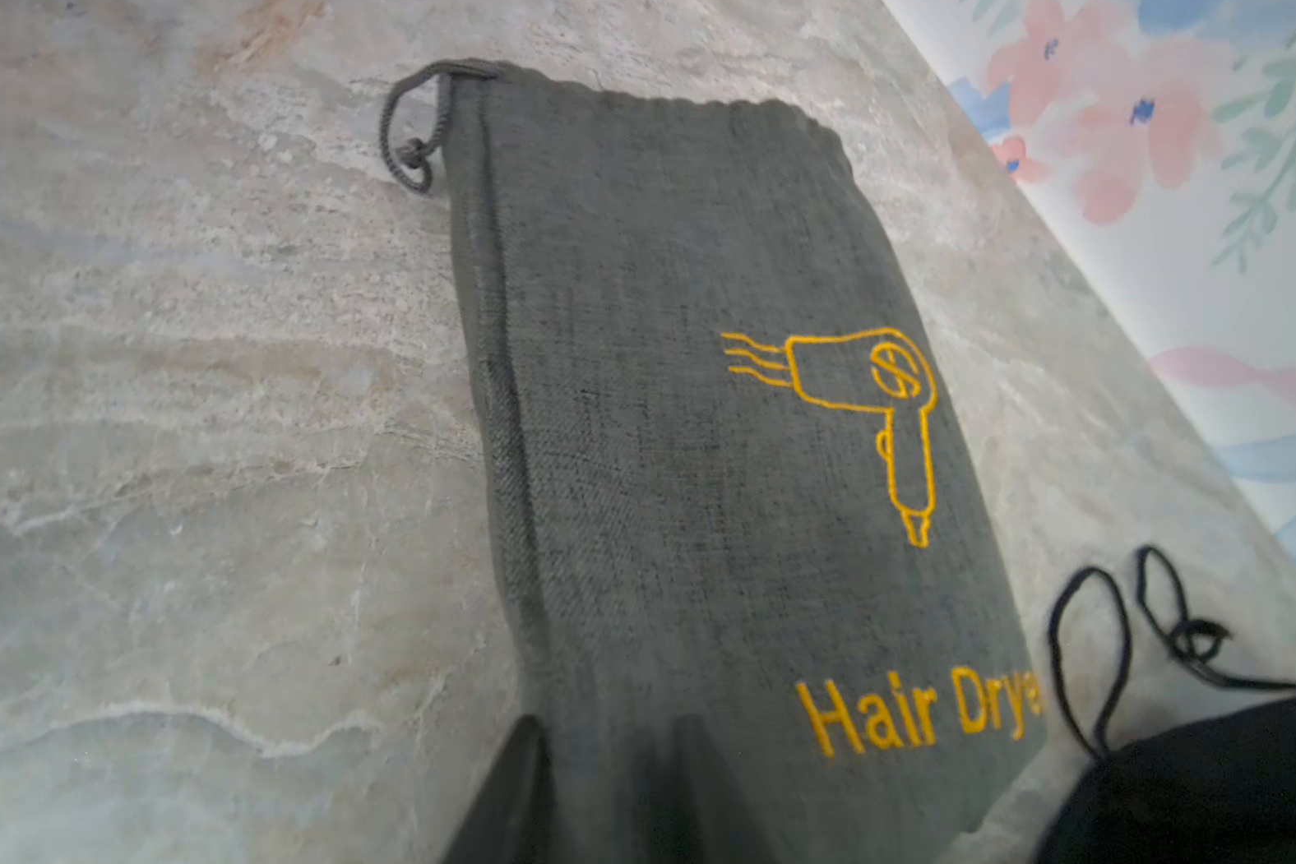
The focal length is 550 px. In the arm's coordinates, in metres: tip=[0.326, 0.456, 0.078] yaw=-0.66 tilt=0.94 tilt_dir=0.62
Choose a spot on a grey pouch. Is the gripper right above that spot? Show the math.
Grey pouch: pixel (714, 448)
Spot straight below the gripper: (613, 744)
Offset right in the image ≈ 0.033 m
Offset up in the image ≈ 0.064 m
Image right, in the arm's axes = (cos(yaw), sin(yaw)) = (cos(-0.66), sin(-0.66)) = (0.790, -0.613)
Image up, in the arm's axes = (-sin(yaw), cos(yaw)) = (0.613, 0.790)
Move = offset right × image right + offset up × image up = 0.033 × (0.790, -0.613) + 0.064 × (0.613, 0.790) = (0.065, 0.030) m
Goal = tip + move = (0.326, 0.456) + (0.065, 0.030) = (0.391, 0.486) m
Distance to move = √(0.065² + 0.030²) = 0.072 m
Lined up (within 0.02 m)? 0.072 ≥ 0.02, so no
